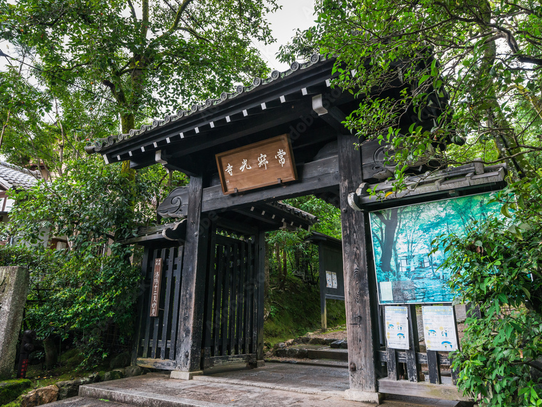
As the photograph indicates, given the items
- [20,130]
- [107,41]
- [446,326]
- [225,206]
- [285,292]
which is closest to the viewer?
[446,326]

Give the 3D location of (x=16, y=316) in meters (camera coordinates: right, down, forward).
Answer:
(-4.37, 1.94, 5.94)

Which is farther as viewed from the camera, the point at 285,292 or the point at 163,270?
the point at 285,292

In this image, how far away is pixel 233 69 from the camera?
36.3 ft

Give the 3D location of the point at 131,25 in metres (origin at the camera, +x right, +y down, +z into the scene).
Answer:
(-3.72, -4.75, 9.22)

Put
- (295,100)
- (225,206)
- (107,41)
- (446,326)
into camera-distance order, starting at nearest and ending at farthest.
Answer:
(446,326)
(295,100)
(225,206)
(107,41)

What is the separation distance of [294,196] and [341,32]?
262 cm

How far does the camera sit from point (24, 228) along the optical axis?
7506 mm

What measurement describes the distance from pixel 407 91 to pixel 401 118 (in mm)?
691

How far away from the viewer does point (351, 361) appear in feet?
15.2

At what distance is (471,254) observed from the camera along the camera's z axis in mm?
3131

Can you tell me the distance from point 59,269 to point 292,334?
8.33 metres

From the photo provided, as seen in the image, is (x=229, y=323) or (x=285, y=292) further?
(x=285, y=292)

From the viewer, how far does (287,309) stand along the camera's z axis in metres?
14.1

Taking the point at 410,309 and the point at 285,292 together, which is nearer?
the point at 410,309

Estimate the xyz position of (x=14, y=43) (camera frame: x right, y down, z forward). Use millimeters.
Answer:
(-6676, -4154, 9020)

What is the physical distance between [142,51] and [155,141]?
4.08m

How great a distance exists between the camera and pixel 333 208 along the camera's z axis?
42.5ft

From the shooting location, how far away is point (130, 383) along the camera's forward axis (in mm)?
5980

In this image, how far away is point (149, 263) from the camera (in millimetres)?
7685

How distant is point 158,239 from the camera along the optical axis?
732cm

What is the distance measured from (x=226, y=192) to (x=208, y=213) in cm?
82

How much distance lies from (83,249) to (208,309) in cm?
299
